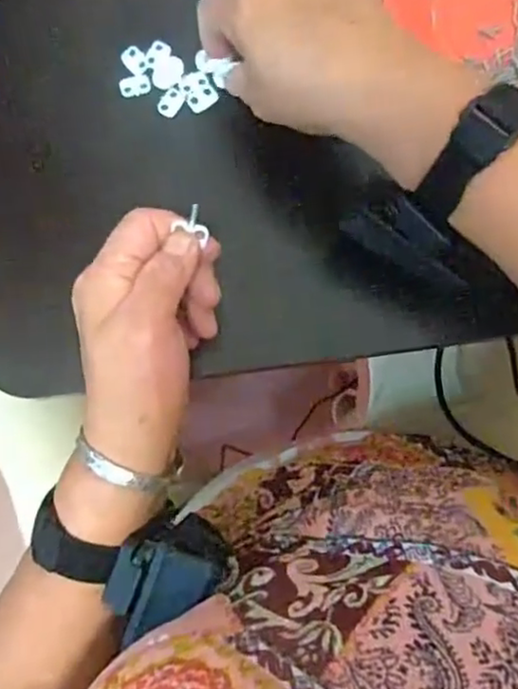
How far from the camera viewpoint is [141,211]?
0.296 m

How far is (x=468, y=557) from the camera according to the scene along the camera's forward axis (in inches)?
9.68

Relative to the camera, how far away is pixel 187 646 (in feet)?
0.807

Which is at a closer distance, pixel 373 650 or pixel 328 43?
pixel 373 650

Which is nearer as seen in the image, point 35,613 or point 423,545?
point 423,545

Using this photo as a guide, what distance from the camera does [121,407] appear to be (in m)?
0.284

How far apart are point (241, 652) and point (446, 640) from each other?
0.240 ft

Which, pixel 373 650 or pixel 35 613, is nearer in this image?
pixel 373 650

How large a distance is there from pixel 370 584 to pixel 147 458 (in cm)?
11.2

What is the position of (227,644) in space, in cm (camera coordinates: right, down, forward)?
(-1.2, 11.2, 24.4)

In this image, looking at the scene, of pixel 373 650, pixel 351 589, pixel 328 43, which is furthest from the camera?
pixel 328 43

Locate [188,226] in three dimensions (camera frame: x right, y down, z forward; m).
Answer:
(-0.034, -0.057, 0.301)

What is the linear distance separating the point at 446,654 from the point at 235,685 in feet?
0.238

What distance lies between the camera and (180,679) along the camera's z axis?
235mm

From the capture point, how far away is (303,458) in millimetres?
428

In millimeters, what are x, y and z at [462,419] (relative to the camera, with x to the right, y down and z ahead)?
(175, 63, 554)

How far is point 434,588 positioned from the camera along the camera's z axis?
0.241 metres

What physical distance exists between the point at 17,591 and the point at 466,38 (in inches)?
16.31

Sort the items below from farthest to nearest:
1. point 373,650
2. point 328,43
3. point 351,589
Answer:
point 328,43 > point 351,589 > point 373,650

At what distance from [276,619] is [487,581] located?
0.080 meters

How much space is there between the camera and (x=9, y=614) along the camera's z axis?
0.318m

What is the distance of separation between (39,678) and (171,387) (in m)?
0.154

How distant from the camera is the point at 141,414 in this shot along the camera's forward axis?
284 millimetres
